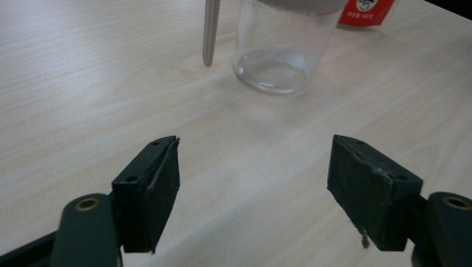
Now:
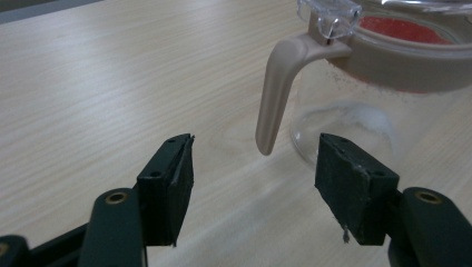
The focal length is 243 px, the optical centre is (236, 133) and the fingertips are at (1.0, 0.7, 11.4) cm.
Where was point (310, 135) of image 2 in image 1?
[249, 67]
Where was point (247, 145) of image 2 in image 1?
[199, 69]
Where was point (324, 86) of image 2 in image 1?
[259, 28]
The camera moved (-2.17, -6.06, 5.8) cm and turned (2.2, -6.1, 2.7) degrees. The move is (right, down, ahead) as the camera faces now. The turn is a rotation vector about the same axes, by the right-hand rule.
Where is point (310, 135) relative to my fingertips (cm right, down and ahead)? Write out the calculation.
Same point in image 1: (249, 67)
Lens distortion: small
With the camera's turn undone = (249, 67) rotated by (-2.2, 6.1, -2.7) degrees = (272, 75)
Disparity in y = 75 - 135 = -60 px
Pixels from centre = 75 - 133 = -58 px
Depth = (focal length · move down - pixels from centre · move ahead) / disparity = (243 · (-6.06) - (-58) · 5.8) / (-60) = (-1472.58 - (-336.4)) / (-60) = -1136.18 / (-60) = 18.9 cm
Right of the camera = (x - centre x) · depth / focal length = (310 - 236) · 18.9 / 243 = 5.8 cm
Down from the camera = (y - centre y) · depth / focal length = (135 - 133) · 18.9 / 243 = 0.2 cm
From the fingertips = (right, down, depth) - fingertips = (5.8, 0.2, 18.9) - (1.0, 0.7, 11.4) = (4.8, -0.5, 7.5) cm
If I closed now, would that point be between the fingertips? no
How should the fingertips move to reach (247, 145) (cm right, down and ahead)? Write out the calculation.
Same point in image 1: (199, 69)
Lens distortion: small
With the camera's turn undone = (199, 69) rotated by (-2.2, 6.1, -2.7) degrees = (223, 81)
Disparity in y = 81 - 145 = -64 px
Pixels from centre = 81 - 133 = -52 px
Depth = (focal length · move down - pixels from centre · move ahead) / disparity = (243 · (-6.06) - (-52) · 5.8) / (-64) = (-1472.58 - (-301.6)) / (-64) = -1170.98 / (-64) = 18.3 cm
Right of the camera = (x - centre x) · depth / focal length = (247 - 236) · 18.3 / 243 = 0.8 cm
Down from the camera = (y - centre y) · depth / focal length = (145 - 133) · 18.3 / 243 = 0.9 cm
From the fingertips = (right, down, depth) - fingertips = (0.8, 0.9, 18.3) - (1.0, 0.7, 11.4) = (-0.2, 0.2, 6.9) cm
If I closed now, would that point be between the fingertips? no
